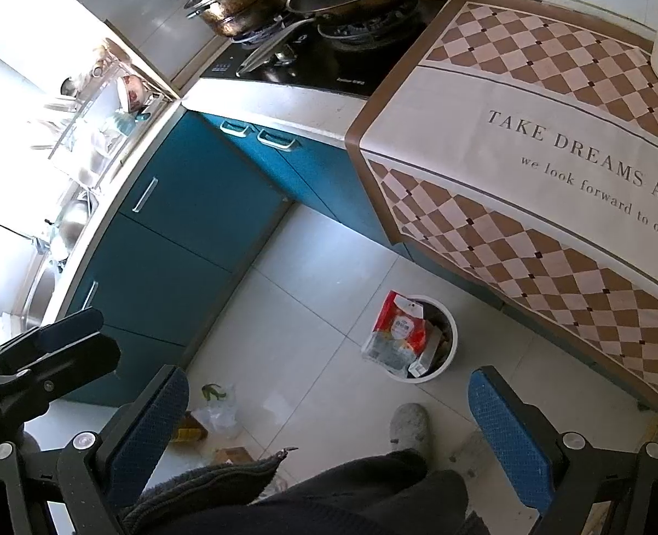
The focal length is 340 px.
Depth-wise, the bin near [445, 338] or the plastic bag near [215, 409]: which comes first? The bin
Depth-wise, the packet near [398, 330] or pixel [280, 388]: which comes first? The packet near [398, 330]
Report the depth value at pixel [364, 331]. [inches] About 48.3 in
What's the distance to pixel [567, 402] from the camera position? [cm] About 82.6 cm
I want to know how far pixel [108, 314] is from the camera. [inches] About 39.5 in
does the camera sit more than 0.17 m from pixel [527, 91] Yes
